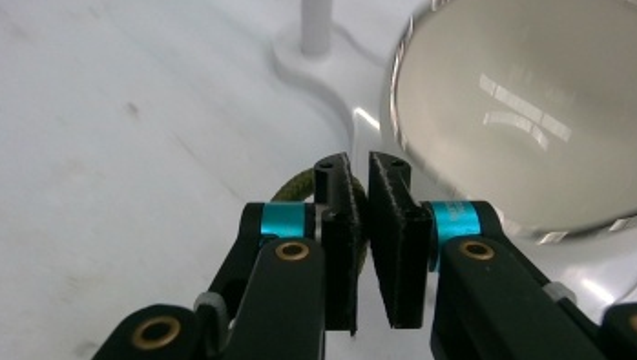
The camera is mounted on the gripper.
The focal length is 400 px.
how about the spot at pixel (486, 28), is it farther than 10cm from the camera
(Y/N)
Y.
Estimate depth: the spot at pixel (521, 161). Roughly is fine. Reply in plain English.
About 22cm from the camera.
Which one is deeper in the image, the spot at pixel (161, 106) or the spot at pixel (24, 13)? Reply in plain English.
The spot at pixel (24, 13) is more distant.
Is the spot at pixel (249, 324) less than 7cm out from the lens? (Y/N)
Y.
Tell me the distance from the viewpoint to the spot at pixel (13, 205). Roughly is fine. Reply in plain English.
Its depth is about 22cm.
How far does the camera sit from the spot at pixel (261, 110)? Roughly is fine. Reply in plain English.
The depth is 26cm.
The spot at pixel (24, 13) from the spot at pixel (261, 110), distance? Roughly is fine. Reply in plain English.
Just about 22cm.
